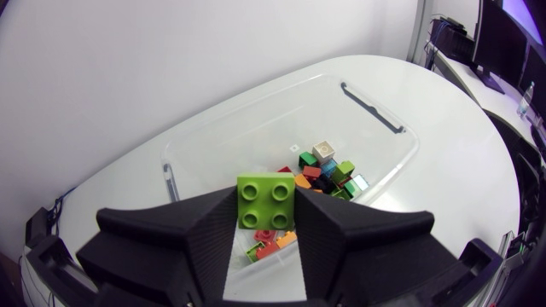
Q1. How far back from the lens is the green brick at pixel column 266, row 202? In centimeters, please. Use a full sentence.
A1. From the viewpoint of this photo, the green brick at pixel column 266, row 202 is 10.2 centimeters away.

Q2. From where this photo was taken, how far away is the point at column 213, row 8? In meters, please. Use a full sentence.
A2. From where the picture was taken, the point at column 213, row 8 is about 0.385 meters away.

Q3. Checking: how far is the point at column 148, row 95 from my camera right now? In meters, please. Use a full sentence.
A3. Looking through the camera, the point at column 148, row 95 is about 0.435 meters away.

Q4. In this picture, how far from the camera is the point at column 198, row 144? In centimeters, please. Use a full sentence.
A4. The z-distance from the camera to the point at column 198, row 144 is 24.7 centimeters.

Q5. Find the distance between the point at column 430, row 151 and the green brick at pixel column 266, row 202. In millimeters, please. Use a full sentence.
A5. The estimated distance from the green brick at pixel column 266, row 202 to the point at column 430, row 151 is 488 millimeters.

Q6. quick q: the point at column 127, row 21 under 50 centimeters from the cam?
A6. Yes.

